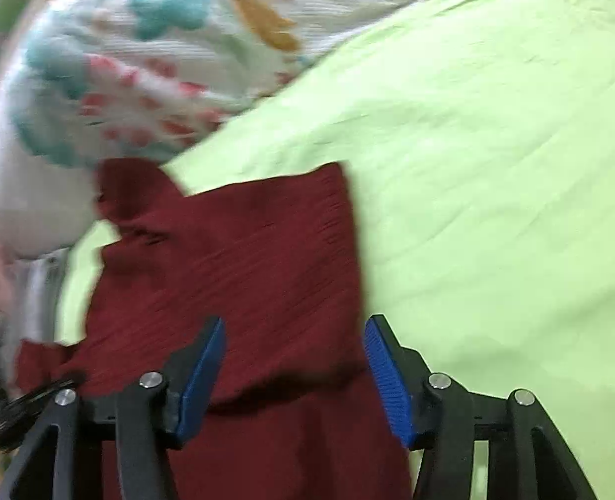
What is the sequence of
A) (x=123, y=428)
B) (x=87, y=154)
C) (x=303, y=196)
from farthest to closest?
(x=87, y=154) → (x=303, y=196) → (x=123, y=428)

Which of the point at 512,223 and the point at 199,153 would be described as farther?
the point at 199,153

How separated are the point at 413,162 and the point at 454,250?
3.07 inches

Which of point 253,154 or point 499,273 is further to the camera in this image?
point 253,154

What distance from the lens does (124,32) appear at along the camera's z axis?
0.282 metres

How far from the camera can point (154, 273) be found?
32.1 cm

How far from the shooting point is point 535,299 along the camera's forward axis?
0.122 meters

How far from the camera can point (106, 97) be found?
1.102 feet

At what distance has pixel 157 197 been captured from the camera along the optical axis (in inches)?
14.96

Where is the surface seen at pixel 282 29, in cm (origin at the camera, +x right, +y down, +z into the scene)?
(-2.9, -28.6, 32.2)

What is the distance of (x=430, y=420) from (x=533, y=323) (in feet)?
0.315

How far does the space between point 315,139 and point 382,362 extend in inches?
8.83

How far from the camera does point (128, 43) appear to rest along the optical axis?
0.964 feet

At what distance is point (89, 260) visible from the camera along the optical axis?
18.34 inches

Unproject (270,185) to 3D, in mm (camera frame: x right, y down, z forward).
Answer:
(-32, -56, 262)

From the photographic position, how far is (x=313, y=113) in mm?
294

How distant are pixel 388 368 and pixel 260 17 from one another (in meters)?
0.411

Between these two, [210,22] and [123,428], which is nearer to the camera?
[123,428]

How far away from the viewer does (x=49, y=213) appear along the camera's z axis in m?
0.462

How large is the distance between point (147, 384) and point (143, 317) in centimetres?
25.8

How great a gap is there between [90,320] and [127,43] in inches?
15.70

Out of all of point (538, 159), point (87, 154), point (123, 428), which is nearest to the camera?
point (123, 428)

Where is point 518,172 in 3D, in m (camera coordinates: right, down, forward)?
(0.134, -0.048, 0.156)
